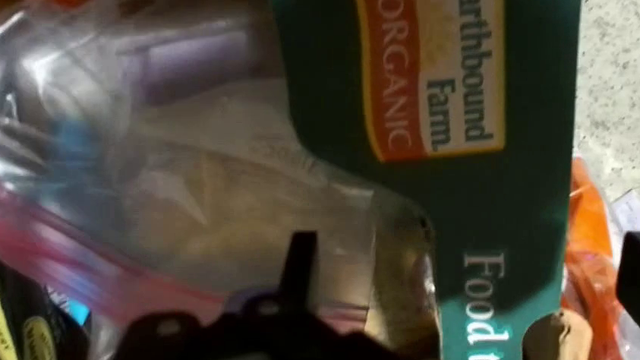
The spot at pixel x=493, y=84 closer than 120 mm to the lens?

No.

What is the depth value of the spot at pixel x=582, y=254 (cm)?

33.7 cm.

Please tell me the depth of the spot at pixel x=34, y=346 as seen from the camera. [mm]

409 mm.

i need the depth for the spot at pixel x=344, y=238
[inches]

10.6 in.

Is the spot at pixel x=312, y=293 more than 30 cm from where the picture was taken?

No.

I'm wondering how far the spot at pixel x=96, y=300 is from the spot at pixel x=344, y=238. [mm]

120 mm.

